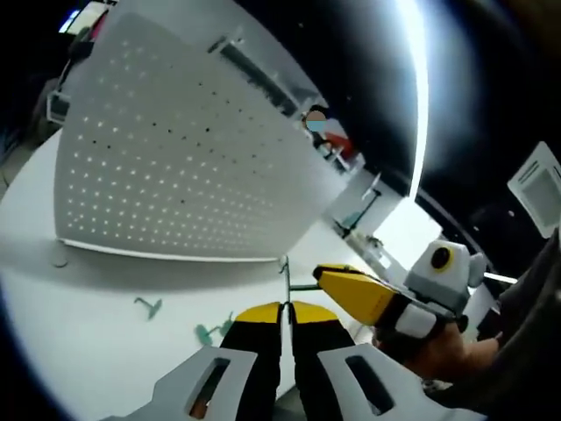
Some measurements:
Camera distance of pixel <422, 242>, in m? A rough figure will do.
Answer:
roughly 4.10 metres
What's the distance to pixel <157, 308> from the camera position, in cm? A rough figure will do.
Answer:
roughly 23 centimetres
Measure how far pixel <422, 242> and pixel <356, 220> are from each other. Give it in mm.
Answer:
roughly 3541 millimetres
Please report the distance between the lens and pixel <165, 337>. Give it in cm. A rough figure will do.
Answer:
roughly 21 centimetres
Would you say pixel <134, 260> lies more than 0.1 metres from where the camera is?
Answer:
yes
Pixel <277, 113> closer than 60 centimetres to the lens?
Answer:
yes
